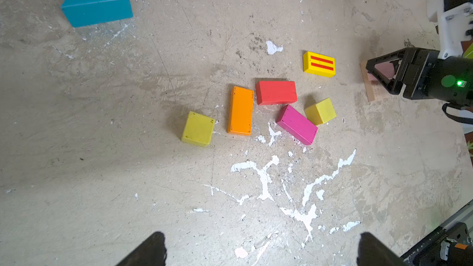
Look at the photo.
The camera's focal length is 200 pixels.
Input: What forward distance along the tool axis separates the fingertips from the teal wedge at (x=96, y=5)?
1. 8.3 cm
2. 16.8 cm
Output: 2. 16.8 cm
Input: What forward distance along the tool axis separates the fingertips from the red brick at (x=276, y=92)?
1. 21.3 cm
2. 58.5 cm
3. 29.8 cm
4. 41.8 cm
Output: 1. 21.3 cm
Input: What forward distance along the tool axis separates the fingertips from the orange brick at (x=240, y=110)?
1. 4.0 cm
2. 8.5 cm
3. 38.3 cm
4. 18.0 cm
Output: 4. 18.0 cm
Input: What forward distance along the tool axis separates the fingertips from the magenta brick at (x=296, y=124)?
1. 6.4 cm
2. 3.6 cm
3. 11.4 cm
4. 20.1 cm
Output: 4. 20.1 cm
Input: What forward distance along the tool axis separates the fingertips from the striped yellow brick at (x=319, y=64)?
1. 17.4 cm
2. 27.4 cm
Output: 2. 27.4 cm
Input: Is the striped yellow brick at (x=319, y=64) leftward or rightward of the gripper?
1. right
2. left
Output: 1. right
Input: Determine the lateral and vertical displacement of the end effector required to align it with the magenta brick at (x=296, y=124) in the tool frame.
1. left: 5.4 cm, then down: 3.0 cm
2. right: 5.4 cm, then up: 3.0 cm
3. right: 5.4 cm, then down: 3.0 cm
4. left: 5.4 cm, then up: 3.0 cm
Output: 3. right: 5.4 cm, then down: 3.0 cm
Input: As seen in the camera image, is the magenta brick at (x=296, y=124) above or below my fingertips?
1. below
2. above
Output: 2. above
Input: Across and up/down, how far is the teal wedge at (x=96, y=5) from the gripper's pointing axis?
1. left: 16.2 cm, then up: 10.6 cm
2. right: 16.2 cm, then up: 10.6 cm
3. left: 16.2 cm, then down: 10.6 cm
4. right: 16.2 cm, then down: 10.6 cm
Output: 1. left: 16.2 cm, then up: 10.6 cm
